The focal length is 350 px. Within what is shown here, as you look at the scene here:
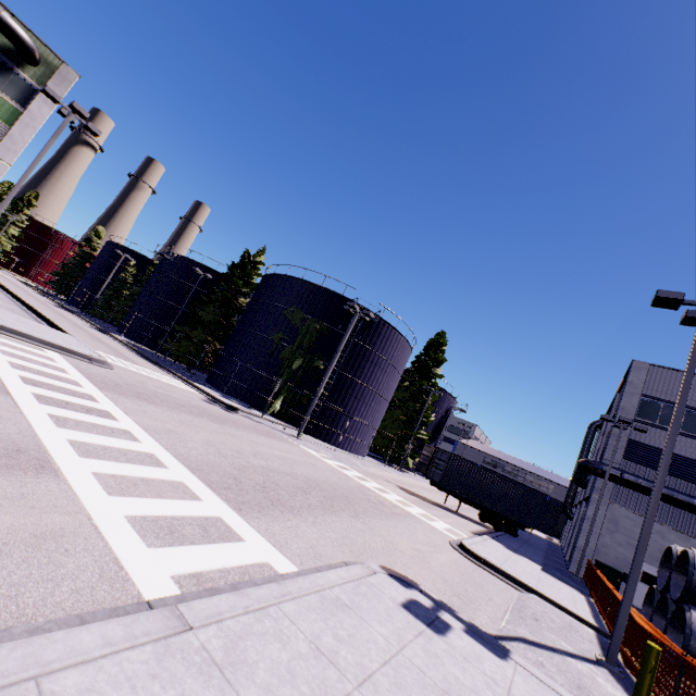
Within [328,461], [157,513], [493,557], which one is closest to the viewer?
[157,513]

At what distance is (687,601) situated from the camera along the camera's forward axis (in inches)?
455

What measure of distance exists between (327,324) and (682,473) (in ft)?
85.9

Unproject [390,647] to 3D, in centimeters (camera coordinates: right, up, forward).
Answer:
(56, -390, 454)

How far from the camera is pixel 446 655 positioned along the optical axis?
5.00 metres

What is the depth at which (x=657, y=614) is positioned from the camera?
1355 cm

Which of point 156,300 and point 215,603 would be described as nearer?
point 215,603

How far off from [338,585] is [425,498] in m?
22.3

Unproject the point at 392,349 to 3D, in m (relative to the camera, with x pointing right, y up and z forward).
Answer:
(4.22, -0.16, 33.34)

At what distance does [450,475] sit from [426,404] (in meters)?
16.3

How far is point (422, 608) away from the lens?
616cm

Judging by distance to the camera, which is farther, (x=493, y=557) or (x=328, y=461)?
(x=328, y=461)

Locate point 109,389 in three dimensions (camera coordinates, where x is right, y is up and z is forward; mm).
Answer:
(-8478, -1487, 12359)

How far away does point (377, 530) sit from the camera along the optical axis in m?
10.9

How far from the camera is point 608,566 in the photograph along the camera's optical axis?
67.2ft

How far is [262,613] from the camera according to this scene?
3992 mm

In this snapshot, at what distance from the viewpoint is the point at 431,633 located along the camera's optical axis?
5.41 metres

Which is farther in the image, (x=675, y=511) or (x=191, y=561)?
(x=675, y=511)

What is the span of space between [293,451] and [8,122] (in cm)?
2628

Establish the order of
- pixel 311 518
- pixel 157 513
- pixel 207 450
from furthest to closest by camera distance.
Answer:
pixel 207 450
pixel 311 518
pixel 157 513

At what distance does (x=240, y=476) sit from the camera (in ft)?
31.7

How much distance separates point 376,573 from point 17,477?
604 cm

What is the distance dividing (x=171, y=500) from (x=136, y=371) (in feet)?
53.1
